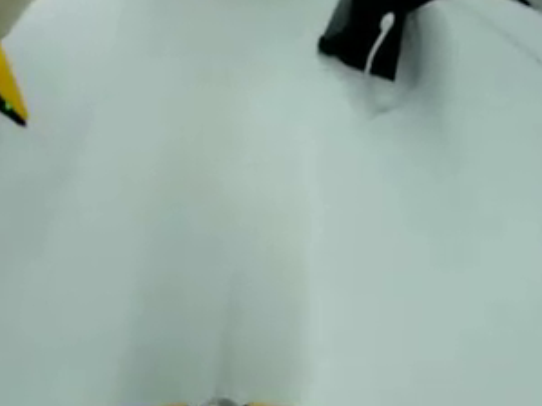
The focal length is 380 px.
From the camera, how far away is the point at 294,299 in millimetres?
203

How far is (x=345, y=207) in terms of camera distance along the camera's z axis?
0.24 meters

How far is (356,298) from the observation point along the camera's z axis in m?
0.21

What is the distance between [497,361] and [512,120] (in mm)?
221

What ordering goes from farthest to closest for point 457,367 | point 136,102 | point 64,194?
point 136,102, point 64,194, point 457,367

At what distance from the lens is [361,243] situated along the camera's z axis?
224mm

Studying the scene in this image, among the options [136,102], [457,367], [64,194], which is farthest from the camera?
[136,102]

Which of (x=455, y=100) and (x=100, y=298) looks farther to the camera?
(x=455, y=100)

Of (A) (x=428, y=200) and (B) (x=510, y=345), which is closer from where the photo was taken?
(B) (x=510, y=345)

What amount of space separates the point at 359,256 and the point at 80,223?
172 mm

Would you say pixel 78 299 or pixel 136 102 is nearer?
pixel 78 299

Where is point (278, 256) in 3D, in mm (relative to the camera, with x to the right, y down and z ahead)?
(4, 30, 216)

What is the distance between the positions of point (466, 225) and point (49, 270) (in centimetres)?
27.1

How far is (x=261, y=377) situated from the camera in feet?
0.59

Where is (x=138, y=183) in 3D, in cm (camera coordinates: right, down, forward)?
(-8.4, -1.3, 23.4)

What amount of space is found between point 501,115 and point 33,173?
1.293ft

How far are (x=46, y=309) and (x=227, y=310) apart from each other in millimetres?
106

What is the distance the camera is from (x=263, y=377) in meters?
0.18

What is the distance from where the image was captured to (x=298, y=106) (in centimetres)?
27.8

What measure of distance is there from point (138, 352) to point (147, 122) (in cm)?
16.1

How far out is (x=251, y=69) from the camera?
0.30m

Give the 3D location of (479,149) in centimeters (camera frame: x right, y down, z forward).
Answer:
(17.1, -4.5, 27.6)

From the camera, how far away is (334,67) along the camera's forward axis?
1.006 ft
